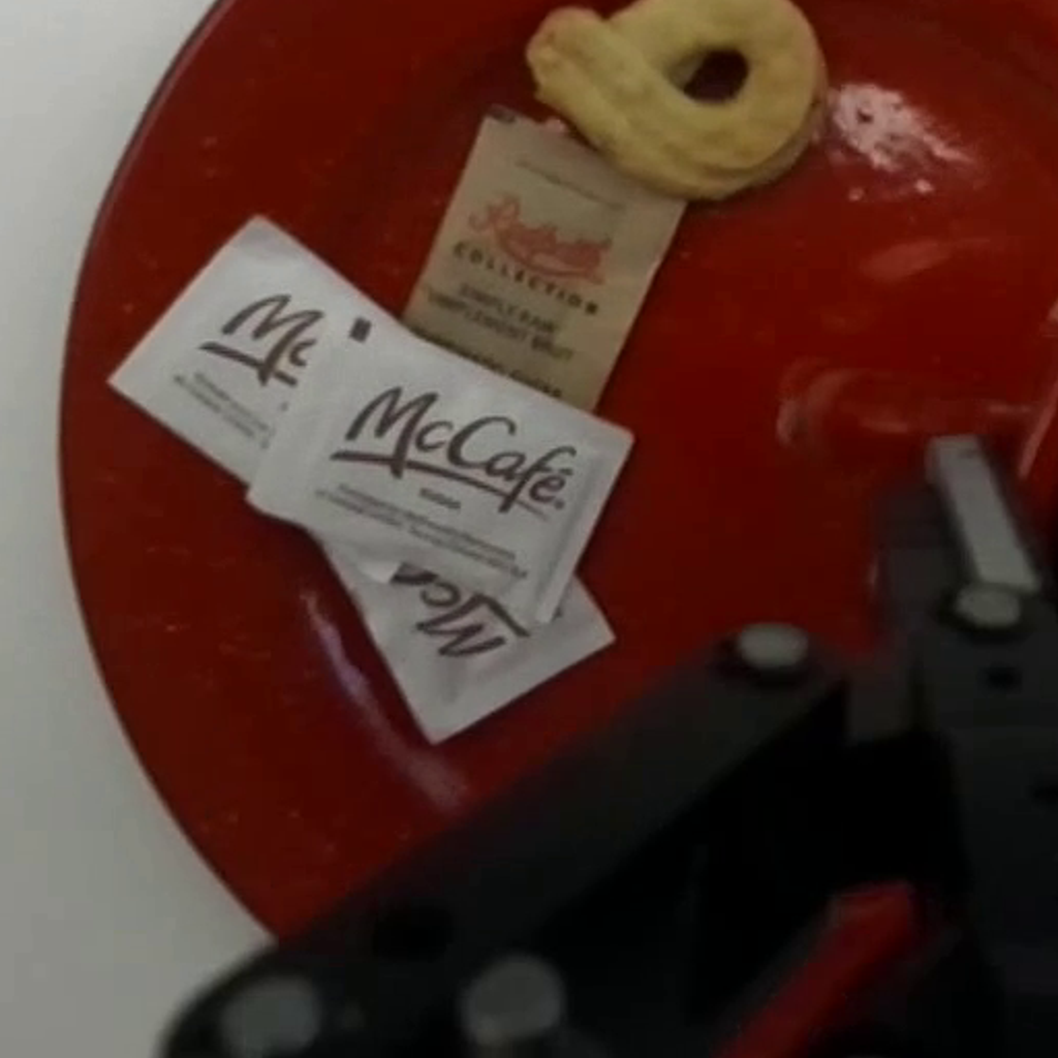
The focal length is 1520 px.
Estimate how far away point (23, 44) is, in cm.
29.0
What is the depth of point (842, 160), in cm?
29.2
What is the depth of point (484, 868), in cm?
9.5
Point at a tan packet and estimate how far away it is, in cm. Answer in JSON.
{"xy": [552, 232], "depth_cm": 29.0}
